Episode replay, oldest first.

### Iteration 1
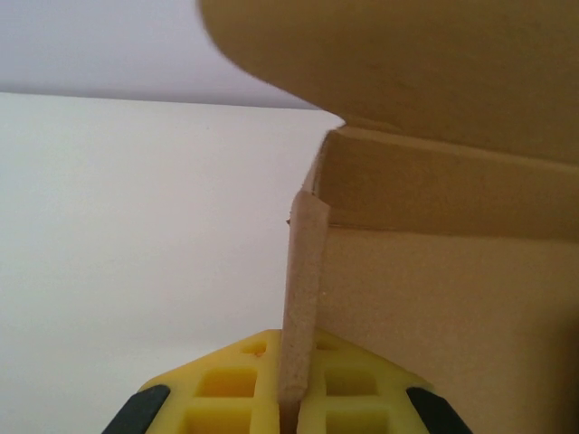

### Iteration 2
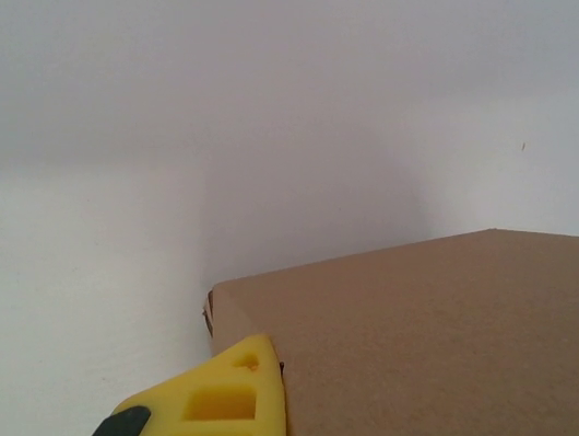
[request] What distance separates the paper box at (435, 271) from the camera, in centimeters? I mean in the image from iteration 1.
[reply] It's 12.9 centimetres away.
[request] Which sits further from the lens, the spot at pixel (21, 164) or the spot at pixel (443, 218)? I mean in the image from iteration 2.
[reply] It would be the spot at pixel (443, 218).
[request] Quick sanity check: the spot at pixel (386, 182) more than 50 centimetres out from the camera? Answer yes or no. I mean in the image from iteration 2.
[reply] no
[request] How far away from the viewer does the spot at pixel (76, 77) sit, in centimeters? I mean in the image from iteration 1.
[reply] 44.5 centimetres or so.
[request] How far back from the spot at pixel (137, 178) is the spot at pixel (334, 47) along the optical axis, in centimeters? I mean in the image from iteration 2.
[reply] The spot at pixel (334, 47) is farther by 4.7 centimetres.
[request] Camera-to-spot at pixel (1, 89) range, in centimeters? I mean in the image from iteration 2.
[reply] The depth is 20.1 centimetres.
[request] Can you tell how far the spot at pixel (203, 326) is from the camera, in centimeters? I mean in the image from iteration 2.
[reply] The spot at pixel (203, 326) sits about 21.8 centimetres away.
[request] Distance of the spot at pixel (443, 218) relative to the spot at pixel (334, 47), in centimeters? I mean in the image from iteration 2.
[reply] Looks like 12.7 centimetres.
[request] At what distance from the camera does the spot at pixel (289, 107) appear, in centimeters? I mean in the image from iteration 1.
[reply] Close to 48.7 centimetres.
